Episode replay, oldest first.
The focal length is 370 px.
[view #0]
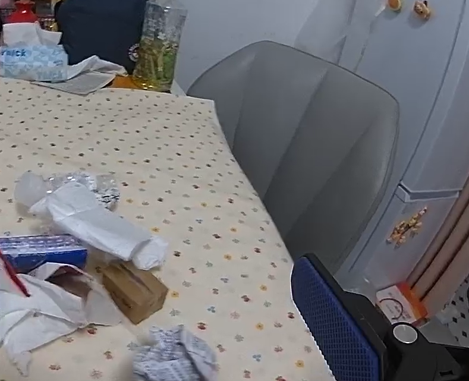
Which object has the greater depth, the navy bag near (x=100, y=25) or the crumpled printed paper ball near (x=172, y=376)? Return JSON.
{"estimate": "navy bag"}
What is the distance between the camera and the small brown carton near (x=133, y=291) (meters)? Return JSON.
{"estimate_m": 0.263}
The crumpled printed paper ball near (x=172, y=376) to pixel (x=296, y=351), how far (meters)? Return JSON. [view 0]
{"estimate_m": 0.147}
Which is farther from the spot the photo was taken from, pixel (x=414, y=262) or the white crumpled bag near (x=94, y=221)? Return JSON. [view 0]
{"estimate": "pixel (x=414, y=262)"}
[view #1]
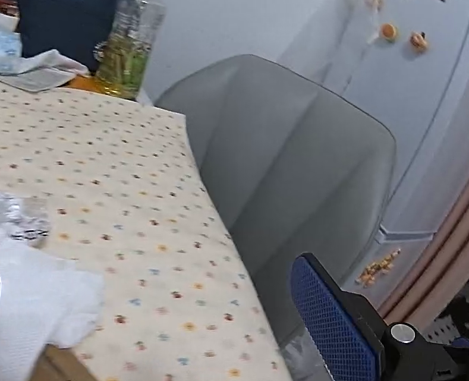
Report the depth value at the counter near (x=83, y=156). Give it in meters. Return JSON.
{"estimate_m": 0.391}
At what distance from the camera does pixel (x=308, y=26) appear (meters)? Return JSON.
{"estimate_m": 1.151}
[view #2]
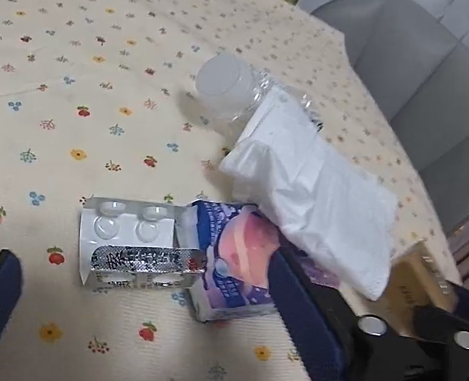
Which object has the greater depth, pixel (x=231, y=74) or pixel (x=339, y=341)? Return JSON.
{"estimate": "pixel (x=231, y=74)"}
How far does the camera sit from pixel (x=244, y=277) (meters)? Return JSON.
{"estimate_m": 0.149}
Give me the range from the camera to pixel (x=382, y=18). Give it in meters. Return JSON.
{"estimate_m": 0.632}
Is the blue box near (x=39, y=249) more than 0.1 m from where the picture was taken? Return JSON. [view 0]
{"estimate": true}
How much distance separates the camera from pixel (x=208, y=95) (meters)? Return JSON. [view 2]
{"estimate_m": 0.201}
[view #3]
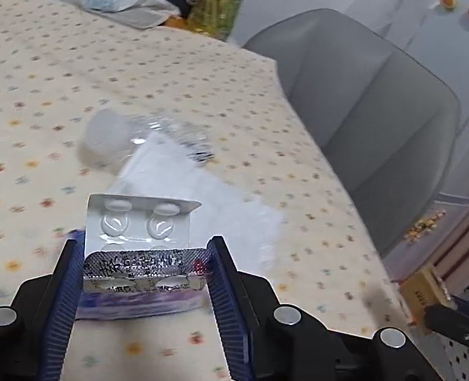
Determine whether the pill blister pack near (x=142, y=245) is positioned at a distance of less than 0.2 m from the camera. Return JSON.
{"estimate": true}
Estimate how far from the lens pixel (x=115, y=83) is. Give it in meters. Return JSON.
{"estimate_m": 0.364}
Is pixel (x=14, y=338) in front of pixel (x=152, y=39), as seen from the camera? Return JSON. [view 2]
{"estimate": true}
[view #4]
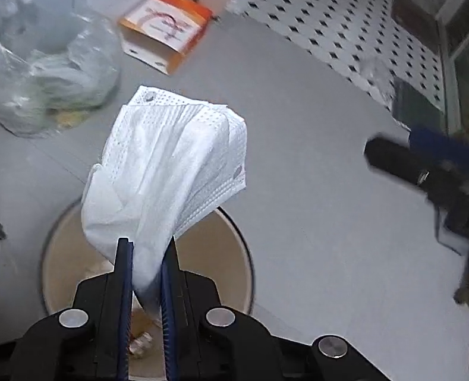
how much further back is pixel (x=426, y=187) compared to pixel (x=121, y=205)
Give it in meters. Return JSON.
{"estimate_m": 0.036}
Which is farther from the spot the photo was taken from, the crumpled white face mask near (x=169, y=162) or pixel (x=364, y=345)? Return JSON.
{"estimate": "pixel (x=364, y=345)"}
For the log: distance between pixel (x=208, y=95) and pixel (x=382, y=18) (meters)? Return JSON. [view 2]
{"estimate_m": 0.606}
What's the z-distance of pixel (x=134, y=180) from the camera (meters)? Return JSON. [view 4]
{"estimate_m": 0.125}
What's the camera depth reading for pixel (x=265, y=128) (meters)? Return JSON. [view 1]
{"estimate_m": 0.679}
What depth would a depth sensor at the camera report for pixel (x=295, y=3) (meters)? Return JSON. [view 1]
{"estimate_m": 1.102}
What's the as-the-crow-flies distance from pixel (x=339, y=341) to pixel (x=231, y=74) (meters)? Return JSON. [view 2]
{"estimate_m": 0.159}
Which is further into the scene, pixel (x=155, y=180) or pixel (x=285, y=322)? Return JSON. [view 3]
{"estimate": "pixel (x=155, y=180)"}
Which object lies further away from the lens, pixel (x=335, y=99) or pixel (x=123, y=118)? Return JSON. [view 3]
{"estimate": "pixel (x=335, y=99)"}
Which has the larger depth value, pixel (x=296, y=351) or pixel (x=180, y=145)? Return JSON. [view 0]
{"estimate": "pixel (x=180, y=145)"}
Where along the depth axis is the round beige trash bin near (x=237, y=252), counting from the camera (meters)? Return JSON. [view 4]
{"estimate_m": 0.439}
